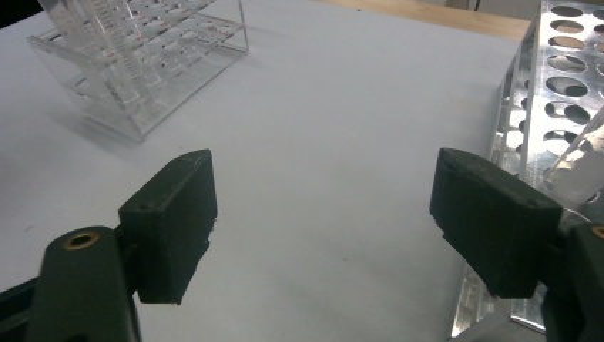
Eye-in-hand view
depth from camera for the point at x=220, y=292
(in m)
0.176 m.
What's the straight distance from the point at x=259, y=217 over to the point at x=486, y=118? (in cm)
20.0 cm.
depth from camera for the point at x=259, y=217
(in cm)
20.6 cm.
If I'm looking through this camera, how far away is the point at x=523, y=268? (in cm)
6.9 cm.
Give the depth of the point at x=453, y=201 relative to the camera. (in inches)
3.4 in.
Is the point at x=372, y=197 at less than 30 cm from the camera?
Yes.
